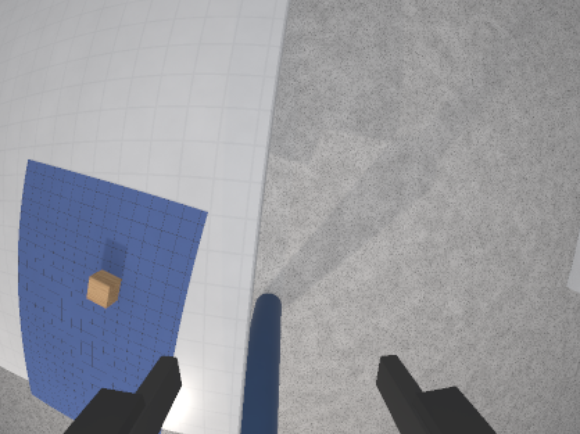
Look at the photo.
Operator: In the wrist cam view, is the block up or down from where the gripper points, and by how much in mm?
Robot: 8 up
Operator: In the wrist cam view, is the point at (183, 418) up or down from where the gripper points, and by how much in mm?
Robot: 180 down
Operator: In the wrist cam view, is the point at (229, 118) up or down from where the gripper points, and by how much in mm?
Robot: 166 up
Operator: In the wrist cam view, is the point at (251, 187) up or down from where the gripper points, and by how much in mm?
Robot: 100 up
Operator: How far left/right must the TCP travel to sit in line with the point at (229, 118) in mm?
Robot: 45 left
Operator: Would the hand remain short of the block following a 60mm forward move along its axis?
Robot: yes
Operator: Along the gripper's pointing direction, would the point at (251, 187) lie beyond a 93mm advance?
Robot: yes
